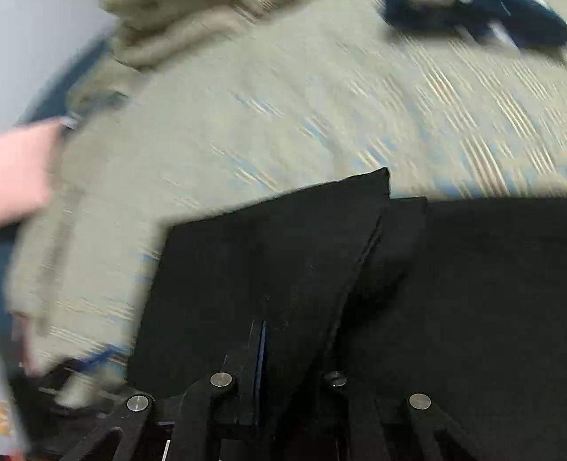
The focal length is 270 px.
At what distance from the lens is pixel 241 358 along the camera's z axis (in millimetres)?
92

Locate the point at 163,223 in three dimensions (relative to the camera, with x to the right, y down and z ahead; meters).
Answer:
(-0.155, -0.012, 0.329)

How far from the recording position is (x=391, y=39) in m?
0.31

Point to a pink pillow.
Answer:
(11,176)

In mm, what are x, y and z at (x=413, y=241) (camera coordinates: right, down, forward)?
(87, 6, 168)

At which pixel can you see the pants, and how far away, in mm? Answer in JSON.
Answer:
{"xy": [277, 264], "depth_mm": 202}

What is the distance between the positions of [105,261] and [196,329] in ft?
0.89

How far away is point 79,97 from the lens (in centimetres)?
78.5

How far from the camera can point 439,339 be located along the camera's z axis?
0.13 meters

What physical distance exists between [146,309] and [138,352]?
46 millimetres

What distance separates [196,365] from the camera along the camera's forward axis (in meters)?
0.19

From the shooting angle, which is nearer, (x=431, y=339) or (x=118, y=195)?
(x=431, y=339)

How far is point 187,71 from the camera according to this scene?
608mm

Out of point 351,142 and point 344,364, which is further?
point 351,142

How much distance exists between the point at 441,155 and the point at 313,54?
286mm

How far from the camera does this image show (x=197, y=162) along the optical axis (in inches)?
14.18

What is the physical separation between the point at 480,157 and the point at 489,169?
0.045ft

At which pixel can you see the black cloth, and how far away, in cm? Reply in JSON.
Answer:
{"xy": [498, 291], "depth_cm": 13.0}

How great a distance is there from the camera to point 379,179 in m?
0.21

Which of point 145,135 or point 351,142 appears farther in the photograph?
point 145,135
